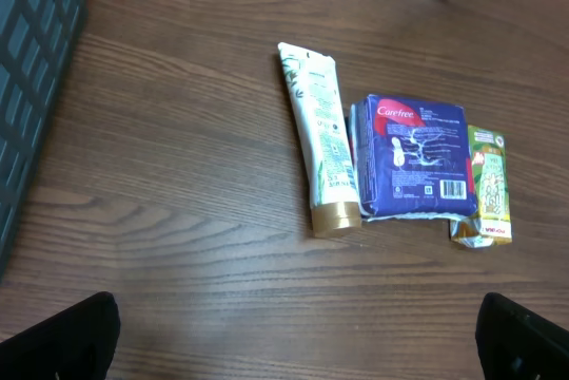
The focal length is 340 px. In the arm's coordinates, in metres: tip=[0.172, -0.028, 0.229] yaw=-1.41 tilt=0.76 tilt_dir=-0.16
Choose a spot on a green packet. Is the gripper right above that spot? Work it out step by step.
Green packet: pixel (482, 230)
Spot straight below the gripper: (216, 288)
Offset right in the picture ≈ 0.275 m
Offset up in the picture ≈ 0.062 m
Picture right, in the arm's axes = (cos(yaw), sin(yaw)) = (cos(-1.41), sin(-1.41)) = (0.160, -0.987)
Picture up, in the arm's axes = (-sin(yaw), cos(yaw)) = (0.987, 0.160)
Move = offset right × picture right + offset up × picture up = 0.275 × (0.160, -0.987) + 0.062 × (0.987, 0.160) = (0.105, -0.262) m
New position = tip + move = (0.172, -0.028) + (0.105, -0.262) = (0.277, -0.290) m
Distance to move = √(0.105² + (-0.262)²) = 0.282 m
Lined up (within 0.02 m)? 0.282 ≥ 0.02, so no
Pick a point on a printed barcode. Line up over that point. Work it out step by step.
Printed barcode: pixel (453, 188)
Spot straight below the gripper: (216, 288)
Offset right in the picture ≈ 0.227 m
Offset up in the picture ≈ 0.100 m
Picture right, in the arm's axes = (cos(yaw), sin(yaw)) = (cos(-1.41), sin(-1.41)) = (0.160, -0.987)
Picture up, in the arm's axes = (-sin(yaw), cos(yaw)) = (0.987, 0.160)
Move = offset right × picture right + offset up × picture up = 0.227 × (0.160, -0.987) + 0.100 × (0.987, 0.160) = (0.135, -0.208) m
New position = tip + move = (0.172, -0.028) + (0.135, -0.208) = (0.307, -0.236) m
Distance to move = √(0.135² + (-0.208)²) = 0.248 m
Lined up before the move (within 0.02 m)? 0.248 ≥ 0.02, so no
